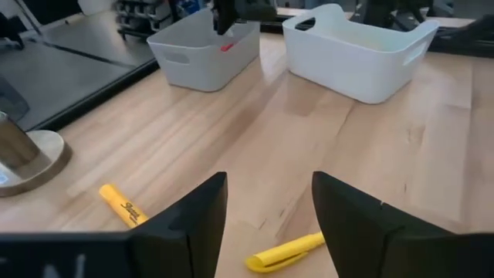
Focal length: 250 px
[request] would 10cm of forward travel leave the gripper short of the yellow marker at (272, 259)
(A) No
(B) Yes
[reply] A
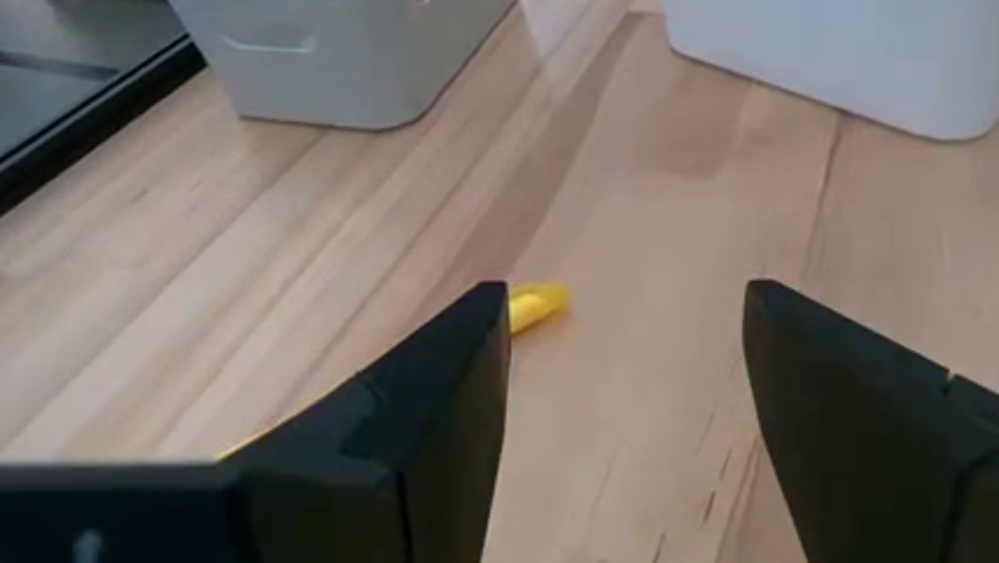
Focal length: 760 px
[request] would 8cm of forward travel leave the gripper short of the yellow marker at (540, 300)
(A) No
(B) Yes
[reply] B
